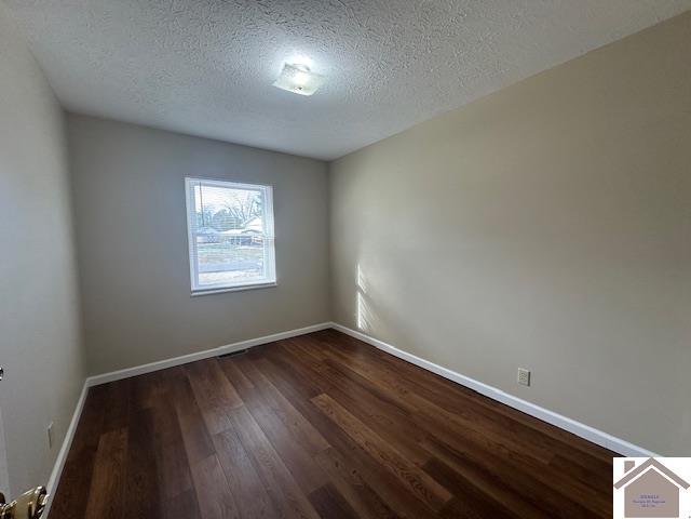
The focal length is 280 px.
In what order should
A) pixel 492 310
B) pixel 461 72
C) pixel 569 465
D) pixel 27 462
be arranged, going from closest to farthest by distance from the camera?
1. pixel 27 462
2. pixel 569 465
3. pixel 461 72
4. pixel 492 310

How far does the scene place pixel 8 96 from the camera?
1302 millimetres

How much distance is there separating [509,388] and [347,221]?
2515 millimetres

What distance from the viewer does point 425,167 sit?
8.82 ft

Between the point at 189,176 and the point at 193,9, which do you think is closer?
the point at 193,9

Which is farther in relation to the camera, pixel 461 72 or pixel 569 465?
pixel 461 72

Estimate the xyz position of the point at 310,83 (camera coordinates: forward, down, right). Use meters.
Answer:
(1.87, -1.19, -0.24)

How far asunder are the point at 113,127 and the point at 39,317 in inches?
74.8

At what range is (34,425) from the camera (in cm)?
133

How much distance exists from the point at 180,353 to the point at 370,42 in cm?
324

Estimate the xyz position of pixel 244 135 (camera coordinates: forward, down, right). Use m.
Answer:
(2.94, -1.32, -1.08)

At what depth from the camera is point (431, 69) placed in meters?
1.85

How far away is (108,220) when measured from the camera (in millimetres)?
2543

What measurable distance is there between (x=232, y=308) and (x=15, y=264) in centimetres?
208

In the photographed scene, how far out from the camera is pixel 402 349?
9.98 ft

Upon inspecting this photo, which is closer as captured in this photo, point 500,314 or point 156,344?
point 500,314

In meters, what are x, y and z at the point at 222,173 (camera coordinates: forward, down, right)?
(3.10, -0.96, -1.38)

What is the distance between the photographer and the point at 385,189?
3.13 m

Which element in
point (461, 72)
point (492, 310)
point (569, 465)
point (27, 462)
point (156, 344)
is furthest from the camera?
point (156, 344)

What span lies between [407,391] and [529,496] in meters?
1.06

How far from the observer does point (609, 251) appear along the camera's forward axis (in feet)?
5.53

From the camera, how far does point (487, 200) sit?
2236mm

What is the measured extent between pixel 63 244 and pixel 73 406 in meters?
1.18
